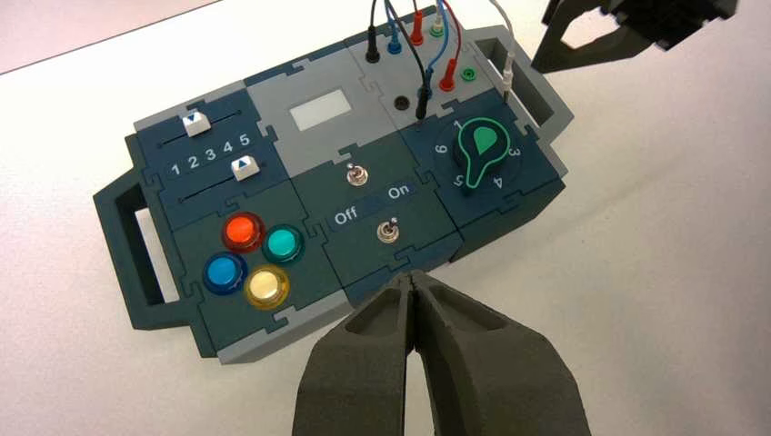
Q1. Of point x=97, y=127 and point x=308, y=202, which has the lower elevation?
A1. point x=97, y=127

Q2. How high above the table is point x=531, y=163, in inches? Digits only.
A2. 3.5

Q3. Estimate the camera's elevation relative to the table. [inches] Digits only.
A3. 15.0

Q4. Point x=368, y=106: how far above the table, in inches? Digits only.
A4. 3.5

